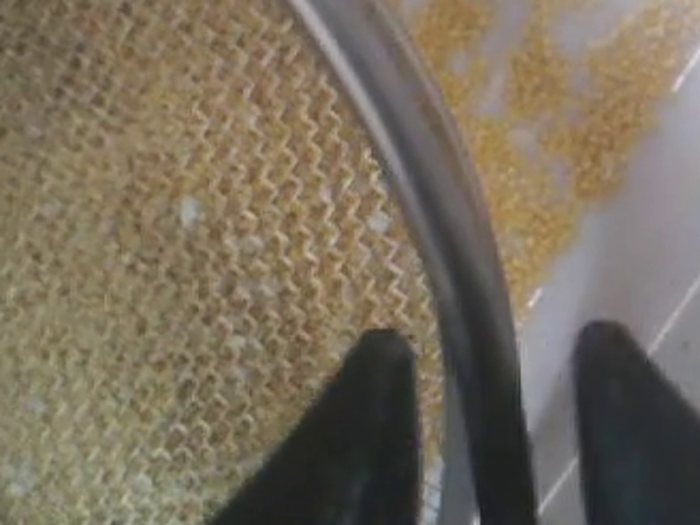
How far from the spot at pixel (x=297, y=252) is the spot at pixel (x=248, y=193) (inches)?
0.4 inches.
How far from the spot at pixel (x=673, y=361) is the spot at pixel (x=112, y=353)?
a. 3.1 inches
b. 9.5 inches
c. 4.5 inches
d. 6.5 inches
a. 3.1 inches
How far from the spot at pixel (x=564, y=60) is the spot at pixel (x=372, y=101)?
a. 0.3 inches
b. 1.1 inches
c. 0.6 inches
b. 1.1 inches
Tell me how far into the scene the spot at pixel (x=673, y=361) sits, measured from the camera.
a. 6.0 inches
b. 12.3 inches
a. 6.0 inches
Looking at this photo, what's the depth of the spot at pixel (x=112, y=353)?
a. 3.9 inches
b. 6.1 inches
b. 6.1 inches
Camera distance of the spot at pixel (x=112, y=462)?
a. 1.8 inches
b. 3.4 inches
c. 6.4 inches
c. 6.4 inches
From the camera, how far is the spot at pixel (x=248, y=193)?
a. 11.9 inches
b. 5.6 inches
b. 5.6 inches
